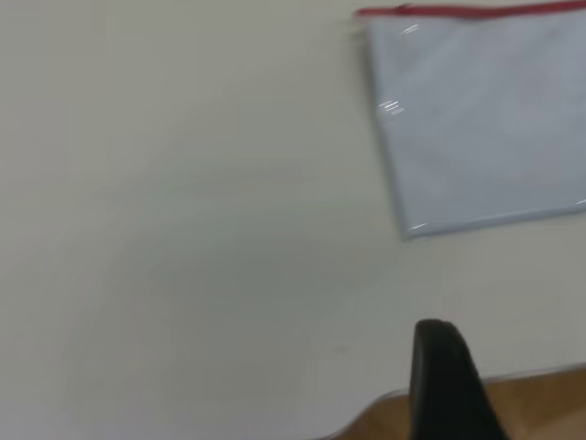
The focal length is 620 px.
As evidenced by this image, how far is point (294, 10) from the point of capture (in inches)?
24.79

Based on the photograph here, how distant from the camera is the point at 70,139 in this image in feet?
1.815

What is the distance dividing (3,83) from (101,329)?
0.852ft

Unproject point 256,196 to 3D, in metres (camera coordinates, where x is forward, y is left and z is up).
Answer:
(0.534, 0.031, 0.021)

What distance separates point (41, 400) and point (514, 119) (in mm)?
455

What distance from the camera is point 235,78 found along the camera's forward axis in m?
0.590

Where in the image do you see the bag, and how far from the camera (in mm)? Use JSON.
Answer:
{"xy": [494, 111], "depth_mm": 571}

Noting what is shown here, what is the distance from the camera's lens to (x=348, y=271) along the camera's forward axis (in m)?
0.505

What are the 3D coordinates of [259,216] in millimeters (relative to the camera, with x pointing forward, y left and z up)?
(525, 28, 3)

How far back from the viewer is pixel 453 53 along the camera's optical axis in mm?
602

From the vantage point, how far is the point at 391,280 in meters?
0.502

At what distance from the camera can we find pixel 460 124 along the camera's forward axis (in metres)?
0.564

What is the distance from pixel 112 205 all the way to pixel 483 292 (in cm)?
31.3

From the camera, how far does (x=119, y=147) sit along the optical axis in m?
0.552

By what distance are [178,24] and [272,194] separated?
0.687 feet
